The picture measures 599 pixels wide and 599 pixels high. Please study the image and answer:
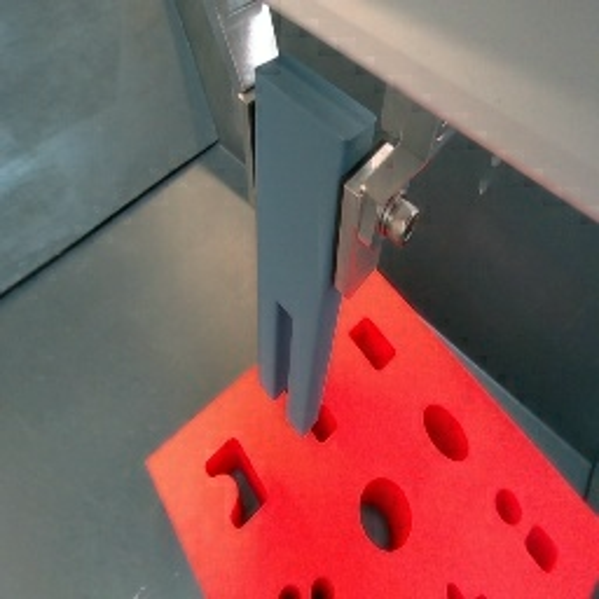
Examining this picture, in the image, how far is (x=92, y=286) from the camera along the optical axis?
375mm

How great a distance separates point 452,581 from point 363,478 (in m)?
0.070

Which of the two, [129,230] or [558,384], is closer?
[558,384]

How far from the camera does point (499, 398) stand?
346mm

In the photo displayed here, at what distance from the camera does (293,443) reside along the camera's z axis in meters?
0.263

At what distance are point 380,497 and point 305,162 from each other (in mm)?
222

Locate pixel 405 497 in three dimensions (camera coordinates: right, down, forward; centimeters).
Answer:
(7.8, 10.3, 25.1)

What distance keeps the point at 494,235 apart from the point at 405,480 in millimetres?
179

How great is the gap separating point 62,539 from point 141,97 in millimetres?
361

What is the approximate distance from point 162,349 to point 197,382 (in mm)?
44

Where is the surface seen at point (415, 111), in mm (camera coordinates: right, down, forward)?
(33, -38, 98)

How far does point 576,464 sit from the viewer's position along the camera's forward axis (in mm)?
321

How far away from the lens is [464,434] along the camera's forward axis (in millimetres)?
276

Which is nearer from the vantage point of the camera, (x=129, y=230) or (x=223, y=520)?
(x=223, y=520)

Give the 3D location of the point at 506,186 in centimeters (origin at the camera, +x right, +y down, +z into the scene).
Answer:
(17.6, -7.0, 29.8)

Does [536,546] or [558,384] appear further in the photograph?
[558,384]

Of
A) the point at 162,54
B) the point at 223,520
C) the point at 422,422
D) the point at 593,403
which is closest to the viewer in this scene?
the point at 223,520

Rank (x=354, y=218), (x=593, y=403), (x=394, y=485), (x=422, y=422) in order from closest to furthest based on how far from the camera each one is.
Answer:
1. (x=354, y=218)
2. (x=394, y=485)
3. (x=422, y=422)
4. (x=593, y=403)

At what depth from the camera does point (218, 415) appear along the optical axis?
269mm

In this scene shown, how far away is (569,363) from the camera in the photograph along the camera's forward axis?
30.9cm

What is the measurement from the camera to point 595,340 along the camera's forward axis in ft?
0.959

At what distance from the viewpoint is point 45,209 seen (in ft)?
1.247

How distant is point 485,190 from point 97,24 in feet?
1.430
